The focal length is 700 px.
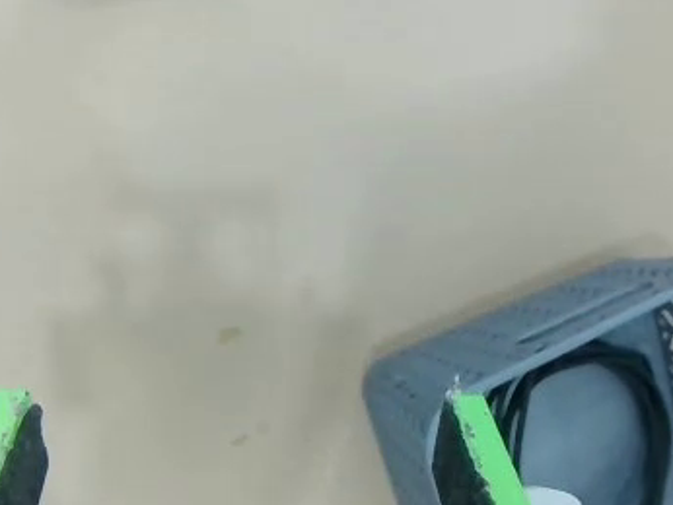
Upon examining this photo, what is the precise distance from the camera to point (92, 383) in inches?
14.18

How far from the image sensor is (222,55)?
372mm

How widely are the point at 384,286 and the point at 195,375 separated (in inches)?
4.55

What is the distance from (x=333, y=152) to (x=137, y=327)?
0.470 ft

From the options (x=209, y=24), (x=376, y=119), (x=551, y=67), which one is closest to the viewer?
(x=209, y=24)

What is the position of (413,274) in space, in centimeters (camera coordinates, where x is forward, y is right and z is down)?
(40.2, 4.4, 1.3)

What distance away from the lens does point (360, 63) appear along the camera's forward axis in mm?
391

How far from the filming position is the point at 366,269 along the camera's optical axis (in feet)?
1.297

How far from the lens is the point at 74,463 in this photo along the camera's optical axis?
0.358 metres

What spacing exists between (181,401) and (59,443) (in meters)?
0.073

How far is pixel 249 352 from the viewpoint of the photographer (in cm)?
38.0

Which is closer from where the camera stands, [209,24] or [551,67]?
[209,24]

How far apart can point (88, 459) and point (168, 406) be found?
0.054m

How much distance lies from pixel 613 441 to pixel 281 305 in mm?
240

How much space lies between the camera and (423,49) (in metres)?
0.400

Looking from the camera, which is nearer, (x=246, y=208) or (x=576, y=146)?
(x=246, y=208)

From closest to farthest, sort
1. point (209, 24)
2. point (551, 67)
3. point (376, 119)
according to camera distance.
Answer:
1. point (209, 24)
2. point (376, 119)
3. point (551, 67)

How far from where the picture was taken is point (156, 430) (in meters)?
0.369

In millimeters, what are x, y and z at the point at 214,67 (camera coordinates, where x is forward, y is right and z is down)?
(371, -66, -100)

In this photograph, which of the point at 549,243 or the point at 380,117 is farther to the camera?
the point at 549,243

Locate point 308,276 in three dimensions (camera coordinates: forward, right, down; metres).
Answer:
(0.387, -0.015, 0.013)

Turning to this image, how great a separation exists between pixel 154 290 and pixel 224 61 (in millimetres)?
129

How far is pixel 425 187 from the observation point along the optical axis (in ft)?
1.319
